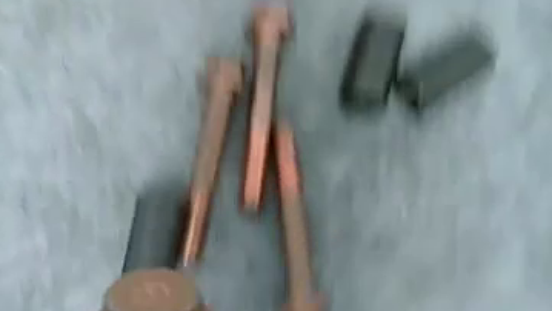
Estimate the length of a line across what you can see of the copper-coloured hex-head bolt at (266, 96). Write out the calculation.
Physical size: about 7.5 cm
Edges: (261, 206), (272, 3)
Size in pixels = sqrt((272 - 261)^2 + (206 - 3)^2) = 203 px
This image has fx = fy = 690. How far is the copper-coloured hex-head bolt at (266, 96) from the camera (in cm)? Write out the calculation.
Distance = focal length * physical size / size in pixels = 690 * 7.5 / 203 = 25.5 cm
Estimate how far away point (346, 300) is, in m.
0.256
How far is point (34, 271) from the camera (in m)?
0.258
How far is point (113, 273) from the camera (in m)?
0.258
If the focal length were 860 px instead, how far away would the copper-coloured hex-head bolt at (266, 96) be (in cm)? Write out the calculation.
Distance = focal length * physical size / size in pixels = 860 * 7.5 / 203 = 31.8 cm
